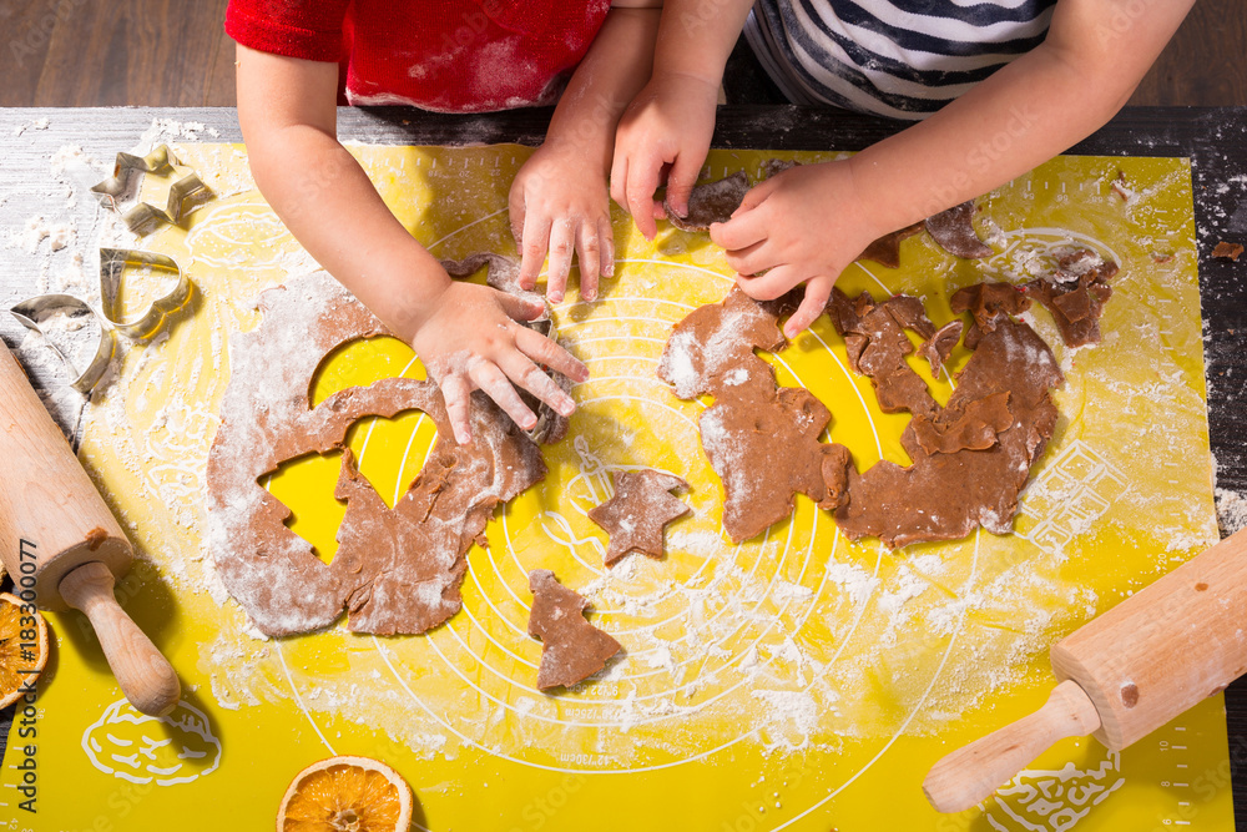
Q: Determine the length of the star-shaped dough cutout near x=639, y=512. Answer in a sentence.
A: Physically, the star-shaped dough cutout near x=639, y=512 is about 0.063 m in length.
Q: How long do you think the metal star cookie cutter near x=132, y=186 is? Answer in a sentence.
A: Tip to tip, the metal star cookie cutter near x=132, y=186 measures about 0.073 m.
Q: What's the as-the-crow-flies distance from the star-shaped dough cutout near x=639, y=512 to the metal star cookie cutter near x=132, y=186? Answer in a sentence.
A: The star-shaped dough cutout near x=639, y=512 and the metal star cookie cutter near x=132, y=186 sit about 0.380 m from each other.
